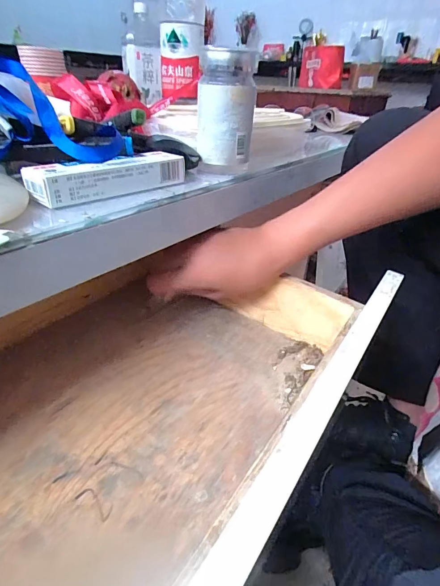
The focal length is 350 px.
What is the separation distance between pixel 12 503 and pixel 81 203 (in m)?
0.211

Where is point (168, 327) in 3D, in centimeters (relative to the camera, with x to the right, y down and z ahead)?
(-5.9, 3.9, 40.1)

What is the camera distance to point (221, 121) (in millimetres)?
332

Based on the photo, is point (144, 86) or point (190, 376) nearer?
point (190, 376)

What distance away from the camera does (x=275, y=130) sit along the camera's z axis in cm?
45.7

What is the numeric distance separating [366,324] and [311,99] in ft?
8.194

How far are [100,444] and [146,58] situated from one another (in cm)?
74.8

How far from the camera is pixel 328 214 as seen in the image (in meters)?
0.334

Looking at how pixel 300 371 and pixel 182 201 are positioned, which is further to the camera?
pixel 300 371

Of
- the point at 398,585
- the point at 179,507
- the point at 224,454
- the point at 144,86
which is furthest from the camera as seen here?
the point at 144,86

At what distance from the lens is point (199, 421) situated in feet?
1.009

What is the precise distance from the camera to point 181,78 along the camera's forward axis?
2.171 ft

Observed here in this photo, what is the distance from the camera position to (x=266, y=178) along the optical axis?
1.368 ft

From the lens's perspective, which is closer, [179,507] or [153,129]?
[179,507]

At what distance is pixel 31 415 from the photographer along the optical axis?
294 mm

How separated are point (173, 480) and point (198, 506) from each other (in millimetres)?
27

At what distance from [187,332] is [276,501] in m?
0.256

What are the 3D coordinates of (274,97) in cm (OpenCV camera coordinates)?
(37.5, -133.9, 241.3)

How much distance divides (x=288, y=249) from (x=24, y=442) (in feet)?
0.929

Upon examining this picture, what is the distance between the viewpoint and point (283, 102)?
2.341 metres

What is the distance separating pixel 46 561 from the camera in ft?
0.701

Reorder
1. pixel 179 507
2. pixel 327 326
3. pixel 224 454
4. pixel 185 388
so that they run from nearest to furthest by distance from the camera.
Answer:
pixel 179 507
pixel 224 454
pixel 185 388
pixel 327 326

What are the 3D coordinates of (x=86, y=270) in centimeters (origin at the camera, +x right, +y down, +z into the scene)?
(-9.4, -1.6, 25.0)
